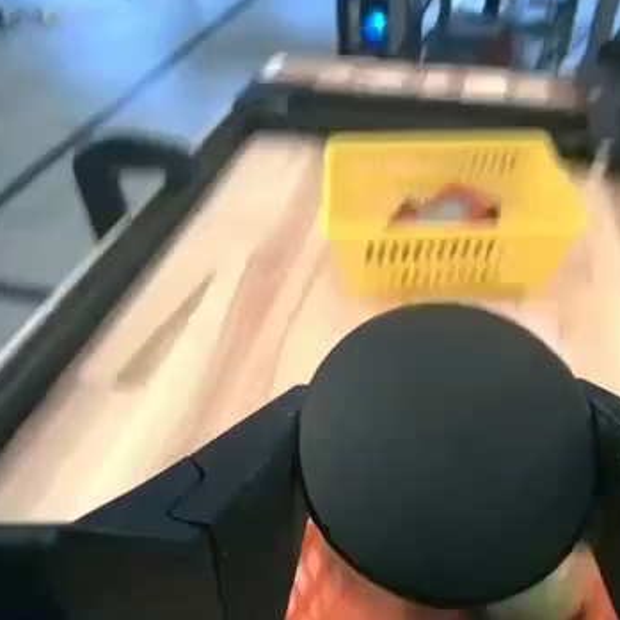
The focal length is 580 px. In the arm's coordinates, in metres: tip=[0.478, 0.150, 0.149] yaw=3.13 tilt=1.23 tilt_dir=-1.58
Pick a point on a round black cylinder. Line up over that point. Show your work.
Round black cylinder: pixel (445, 450)
Where the gripper would land: (444, 409)
Gap right in the picture ≈ -0.002 m
Gap up in the picture ≈ -0.020 m
Picture right, in the arm's axes = (cos(yaw), sin(yaw)) = (cos(3.13), sin(3.13)) = (-1.000, 0.012)
Picture up, in the arm's axes = (-sin(yaw), cos(yaw)) = (-0.012, -1.000)
Move = gap right × picture right + gap up × picture up = -0.002 × (-1.000, 0.012) + (-0.020) × (-0.012, -1.000) = (0.002, 0.020) m
Goal = tip + move = (0.478, 0.150) + (0.002, 0.020) = (0.480, 0.170) m
Length of the move = √(0.002² + 0.020²) = 0.02010 m
Lined up already (within 0.02 m)? 0.02010 ≥ 0.02, so no
